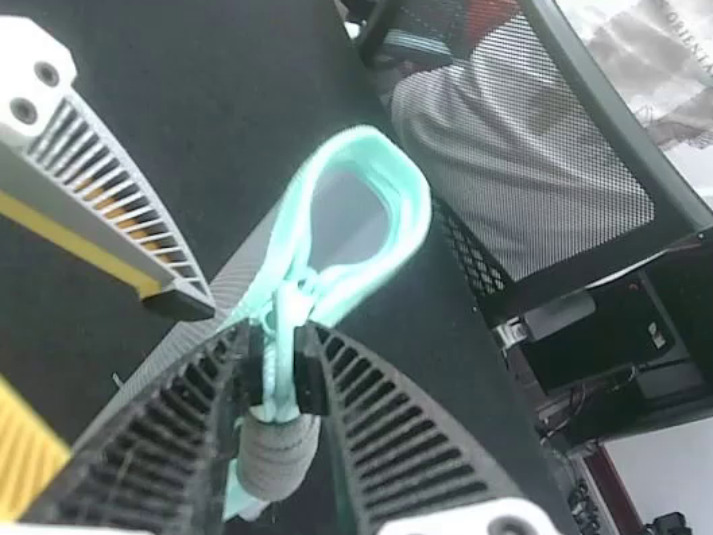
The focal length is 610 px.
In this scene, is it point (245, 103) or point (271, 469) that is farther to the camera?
point (245, 103)

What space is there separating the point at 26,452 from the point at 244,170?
12.99 inches

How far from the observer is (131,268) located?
149 millimetres

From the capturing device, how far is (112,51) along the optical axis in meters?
0.395

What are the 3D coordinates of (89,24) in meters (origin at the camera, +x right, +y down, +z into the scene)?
(-0.173, -0.158, 0.393)

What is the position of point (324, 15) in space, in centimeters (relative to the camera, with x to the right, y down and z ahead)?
(-2.9, -22.7, 54.8)

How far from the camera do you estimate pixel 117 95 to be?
0.384 metres

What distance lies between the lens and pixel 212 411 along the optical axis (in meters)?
0.098

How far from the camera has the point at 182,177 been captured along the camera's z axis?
387mm

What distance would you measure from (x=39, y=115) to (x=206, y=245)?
260mm

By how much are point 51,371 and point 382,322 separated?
220mm

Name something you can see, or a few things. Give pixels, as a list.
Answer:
- mesh office chair [537, 143]

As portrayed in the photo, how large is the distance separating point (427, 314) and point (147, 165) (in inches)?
9.10

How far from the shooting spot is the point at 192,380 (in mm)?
107

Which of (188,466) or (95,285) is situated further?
(95,285)

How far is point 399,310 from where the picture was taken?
455 mm

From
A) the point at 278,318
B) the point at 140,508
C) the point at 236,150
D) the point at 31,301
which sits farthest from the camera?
the point at 236,150

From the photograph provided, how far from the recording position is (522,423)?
485 mm
